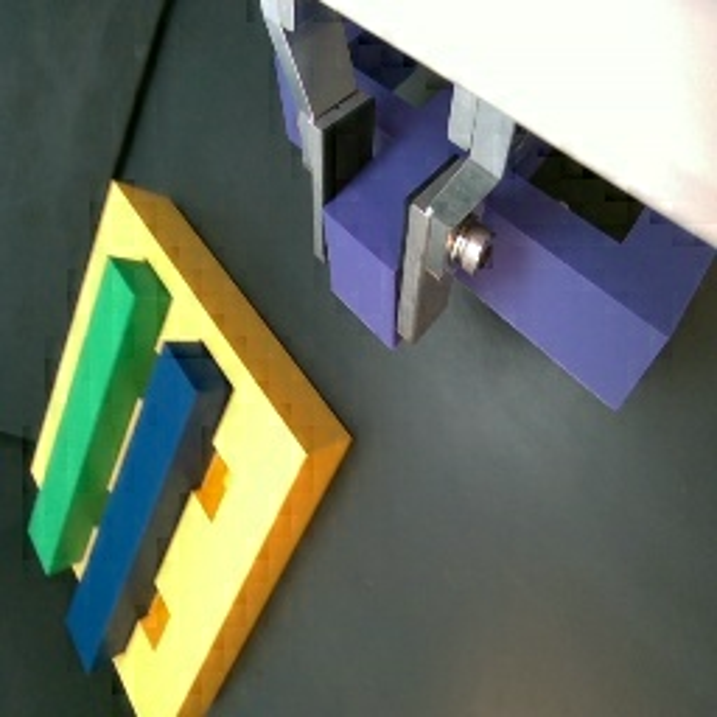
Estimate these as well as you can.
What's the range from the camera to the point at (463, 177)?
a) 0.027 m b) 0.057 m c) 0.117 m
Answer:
c
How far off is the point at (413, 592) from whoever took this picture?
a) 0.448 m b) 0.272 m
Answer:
b
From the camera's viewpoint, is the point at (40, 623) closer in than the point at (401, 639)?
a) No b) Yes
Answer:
a
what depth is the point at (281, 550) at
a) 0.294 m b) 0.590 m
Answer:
a
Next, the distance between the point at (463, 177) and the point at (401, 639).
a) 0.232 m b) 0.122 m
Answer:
a
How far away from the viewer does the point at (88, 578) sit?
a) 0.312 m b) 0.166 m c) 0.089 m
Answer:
a
